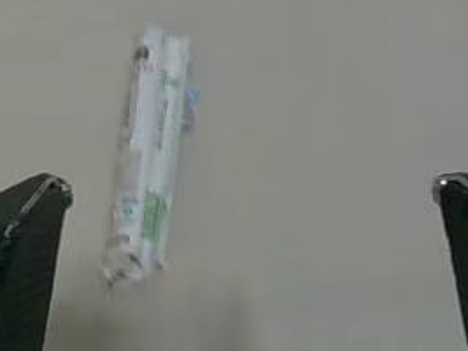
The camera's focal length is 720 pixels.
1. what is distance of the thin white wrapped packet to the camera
The camera is 14.3 inches from the thin white wrapped packet.
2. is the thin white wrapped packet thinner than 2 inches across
Yes
